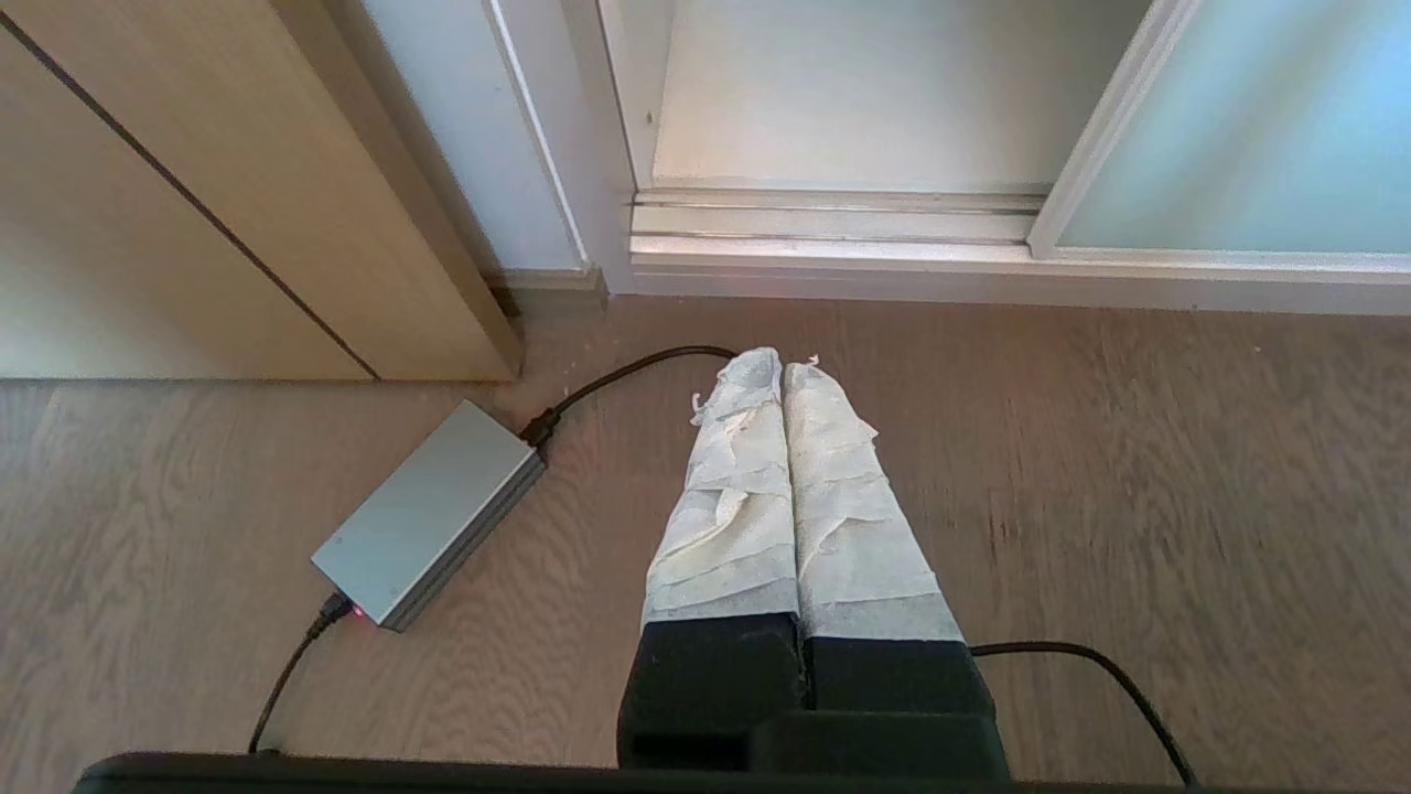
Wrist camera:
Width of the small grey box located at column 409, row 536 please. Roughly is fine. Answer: 11 centimetres.
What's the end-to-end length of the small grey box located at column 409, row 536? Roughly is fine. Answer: 21 centimetres.
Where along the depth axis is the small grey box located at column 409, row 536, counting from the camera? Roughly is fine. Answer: 68 centimetres.
